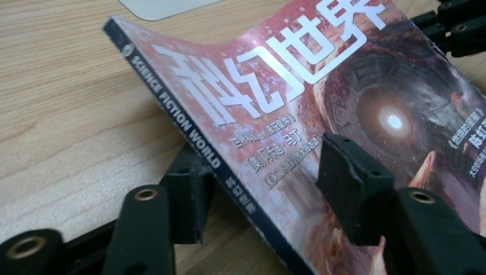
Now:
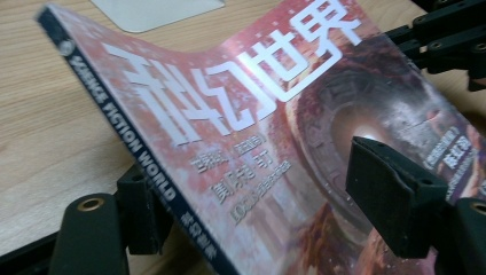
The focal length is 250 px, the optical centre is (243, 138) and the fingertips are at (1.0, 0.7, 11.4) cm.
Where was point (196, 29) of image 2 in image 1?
[210, 17]
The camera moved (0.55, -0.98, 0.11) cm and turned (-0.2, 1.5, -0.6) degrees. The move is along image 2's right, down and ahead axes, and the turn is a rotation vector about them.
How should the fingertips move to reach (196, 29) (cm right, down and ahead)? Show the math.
In image 1: (210, 17)
Lens distortion: small
Corrected for the turn = (210, 17) rotated by (0.2, -1.5, 0.6) degrees = (205, 15)
Parallax in y = 15 − 29 = -14 px
Pixels from centre = 15 − 138 = -123 px
Depth = (focal length × move down − pixels from centre × move ahead) ÷ parallax = (250 × (-0.98) − (-123) × 0.11) ÷ (-14) = (-245 − (-13.53)) ÷ (-14) = -231.47 ÷ (-14) = 16.5 cm
Right of the camera = (x − centre x) × depth ÷ focal length = (196 − 243) × 16.5 ÷ 250 = -3.1 cm
Down from the camera = (y − centre y) × depth ÷ focal length = (29 − 138) × 16.5 ÷ 250 = -7.2 cm
From the fingertips = (right, down, depth) − fingertips = (-3.1, -7.2, 16.5) − (1.0, 0.7, 11.4) = (-4.1, -7.9, 5.1) cm
Would closing now pinch that exact spot? no
